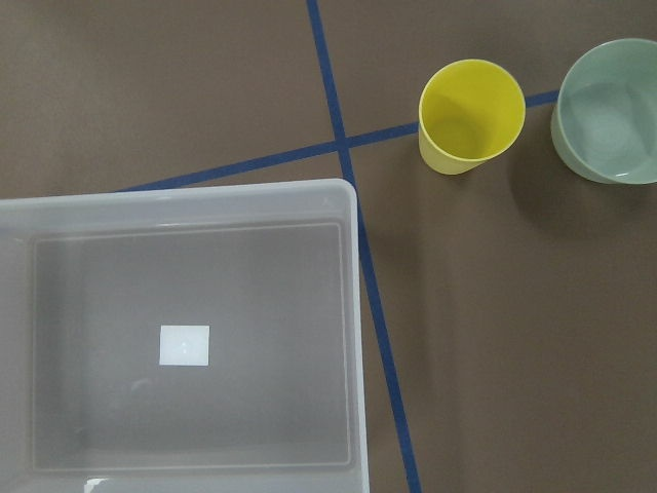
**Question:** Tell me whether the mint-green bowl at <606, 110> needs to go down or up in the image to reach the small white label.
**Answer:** Down.

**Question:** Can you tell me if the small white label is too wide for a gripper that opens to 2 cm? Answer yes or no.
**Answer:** Yes.

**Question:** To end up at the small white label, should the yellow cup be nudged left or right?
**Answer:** Left.

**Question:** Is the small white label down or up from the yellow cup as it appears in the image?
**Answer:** Down.

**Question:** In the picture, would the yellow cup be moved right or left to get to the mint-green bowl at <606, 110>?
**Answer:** Right.

